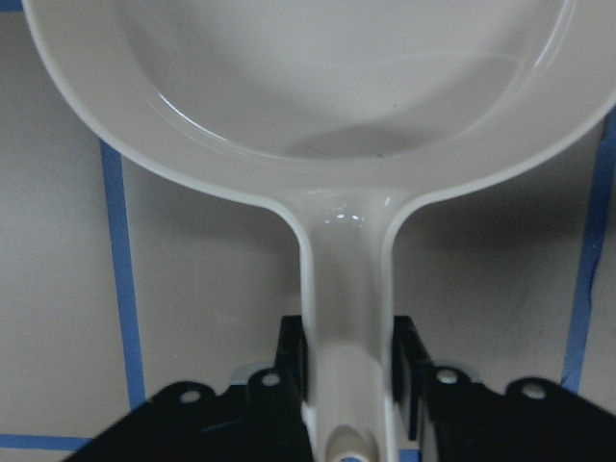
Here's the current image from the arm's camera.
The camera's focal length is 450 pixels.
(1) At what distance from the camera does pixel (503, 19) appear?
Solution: 19.4 centimeters
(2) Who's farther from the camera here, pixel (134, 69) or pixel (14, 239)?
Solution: Pixel (14, 239)
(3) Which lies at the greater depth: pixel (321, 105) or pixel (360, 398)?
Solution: Pixel (321, 105)
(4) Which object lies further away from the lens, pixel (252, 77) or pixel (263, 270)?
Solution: Pixel (263, 270)
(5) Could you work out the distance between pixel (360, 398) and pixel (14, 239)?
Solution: 19.9 centimeters
